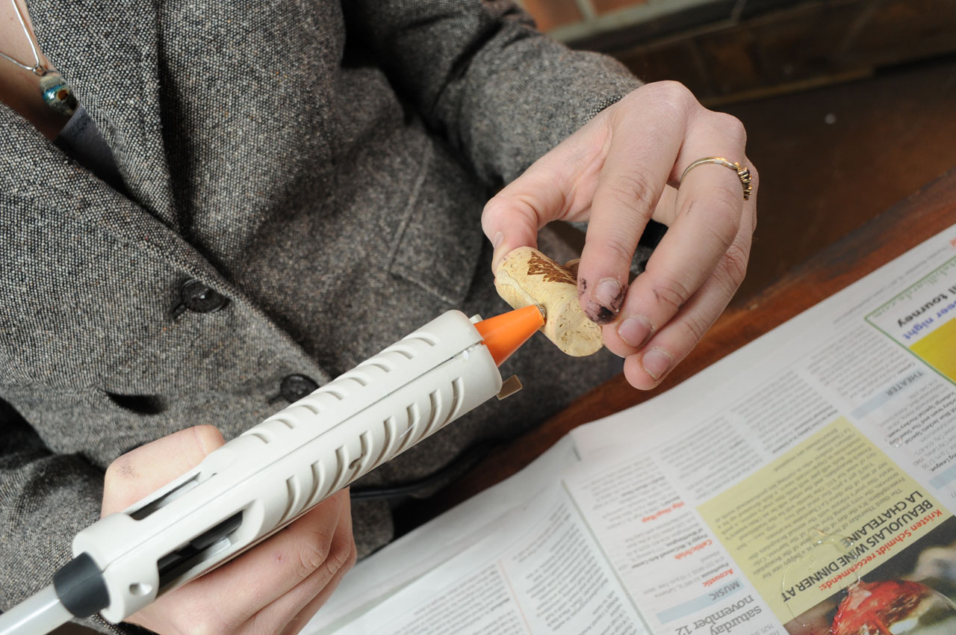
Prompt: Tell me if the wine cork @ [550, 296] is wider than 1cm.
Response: yes

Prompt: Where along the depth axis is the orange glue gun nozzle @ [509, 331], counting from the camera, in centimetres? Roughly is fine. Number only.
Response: 24

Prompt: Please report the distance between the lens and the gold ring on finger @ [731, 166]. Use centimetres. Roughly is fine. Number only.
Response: 24

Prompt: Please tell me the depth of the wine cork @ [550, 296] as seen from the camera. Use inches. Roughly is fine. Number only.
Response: 10

